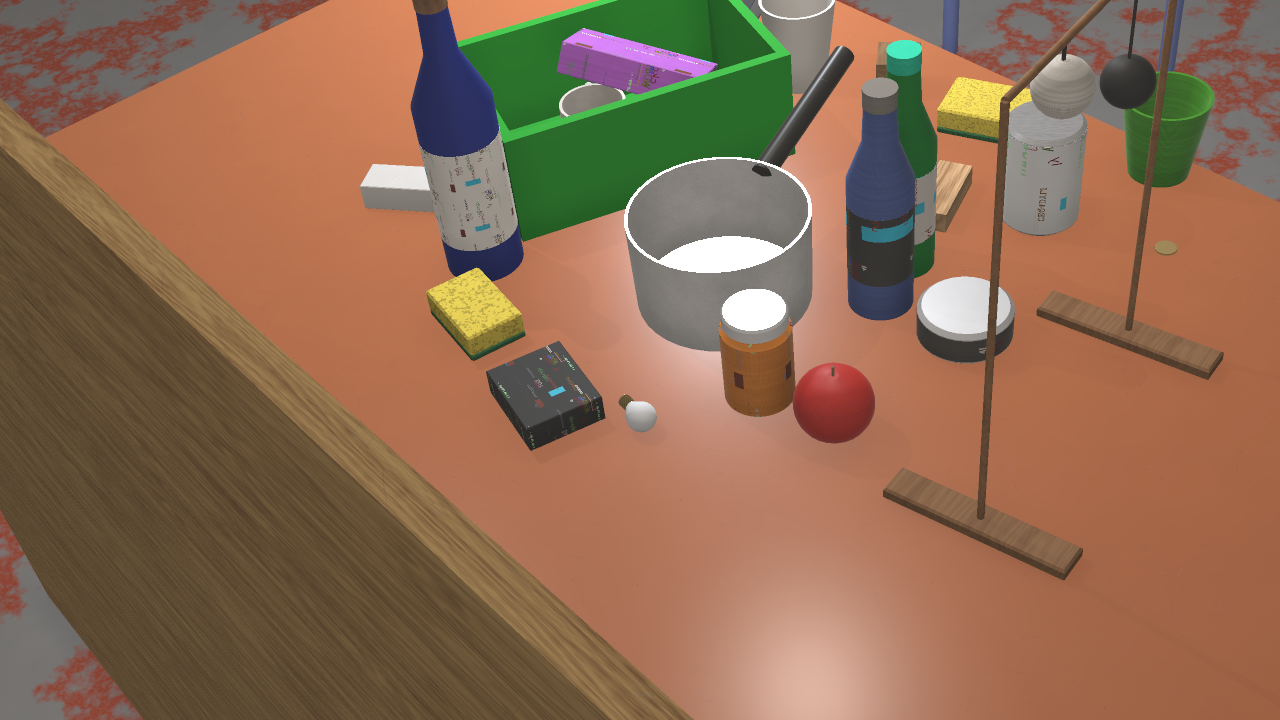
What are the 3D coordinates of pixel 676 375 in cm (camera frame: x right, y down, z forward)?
(3.3, 1.4, 143.7)

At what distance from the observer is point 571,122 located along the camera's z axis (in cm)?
153.7

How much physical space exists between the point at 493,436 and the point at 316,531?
0.667 m

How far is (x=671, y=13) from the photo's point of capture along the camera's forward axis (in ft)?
5.676

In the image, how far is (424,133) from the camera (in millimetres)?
1455

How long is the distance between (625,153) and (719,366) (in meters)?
0.267

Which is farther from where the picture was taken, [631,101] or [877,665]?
[631,101]

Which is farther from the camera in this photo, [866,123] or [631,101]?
[631,101]

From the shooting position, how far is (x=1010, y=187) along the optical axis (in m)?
1.507

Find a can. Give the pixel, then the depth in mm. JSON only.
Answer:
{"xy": [962, 319], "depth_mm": 1401}

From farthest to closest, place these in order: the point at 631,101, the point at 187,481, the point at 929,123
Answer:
the point at 631,101 → the point at 929,123 → the point at 187,481

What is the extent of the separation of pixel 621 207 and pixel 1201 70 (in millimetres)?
1571

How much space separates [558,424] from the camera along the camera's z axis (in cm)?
138.2

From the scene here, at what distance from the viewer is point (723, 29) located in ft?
5.635

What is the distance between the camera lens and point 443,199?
1502mm

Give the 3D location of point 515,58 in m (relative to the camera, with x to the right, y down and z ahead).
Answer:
(-0.131, -0.318, 1.692)

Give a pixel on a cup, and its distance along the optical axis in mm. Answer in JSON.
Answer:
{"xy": [1173, 133], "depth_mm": 1506}

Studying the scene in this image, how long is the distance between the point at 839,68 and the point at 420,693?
97.4 cm

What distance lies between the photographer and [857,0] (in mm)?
3077
